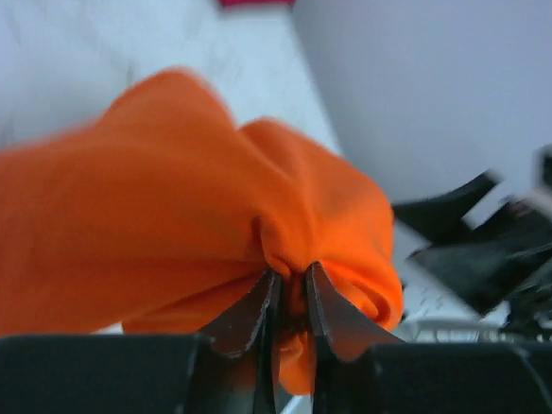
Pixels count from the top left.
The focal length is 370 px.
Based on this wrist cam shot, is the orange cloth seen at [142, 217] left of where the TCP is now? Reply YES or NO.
YES
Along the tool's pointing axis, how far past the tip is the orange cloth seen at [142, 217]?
9 mm
